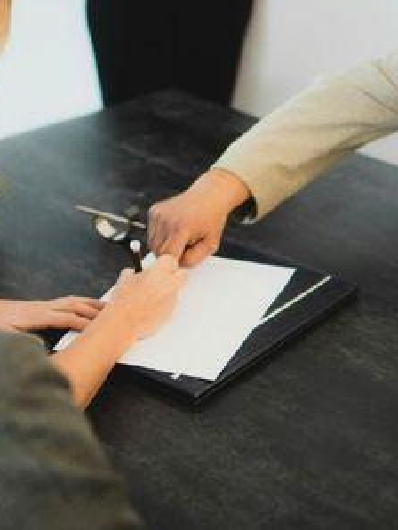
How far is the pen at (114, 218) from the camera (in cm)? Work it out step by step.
Edge pixels: (74, 206), (146, 226)
True size across the view ~ 12.3 cm
Apparent size = sqrt((146 - 74)**2 + (226 - 206)**2) = 75 px
Focal length ~ 920 px
Distance = focal length * true size / apparent size = 920 * 12.3 / 75 = 150.9 cm
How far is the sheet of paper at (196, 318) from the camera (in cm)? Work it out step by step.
Edge pixels: (119, 361), (293, 268)
True size across the view ~ 26.8 cm
Apparent size = sqrt((293 - 119)**2 + (361 - 268)**2) = 197 px
Distance = focal length * true size / apparent size = 920 * 26.8 / 197 = 125.2 cm
